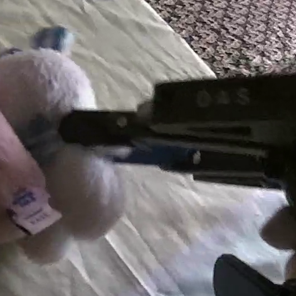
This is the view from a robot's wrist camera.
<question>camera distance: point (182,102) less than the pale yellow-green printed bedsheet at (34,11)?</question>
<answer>Yes</answer>
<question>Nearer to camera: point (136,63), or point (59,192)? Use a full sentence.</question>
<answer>Between point (136,63) and point (59,192), the lens is nearest to point (59,192).</answer>
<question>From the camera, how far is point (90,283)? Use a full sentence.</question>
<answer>Point (90,283) sits 229 millimeters from the camera.</answer>
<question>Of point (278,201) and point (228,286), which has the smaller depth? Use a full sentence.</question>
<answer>Comparing point (278,201) with point (228,286), the nearer to the camera is point (228,286).</answer>
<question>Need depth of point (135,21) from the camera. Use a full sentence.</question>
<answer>From the lens, point (135,21) is about 399 millimeters away.</answer>
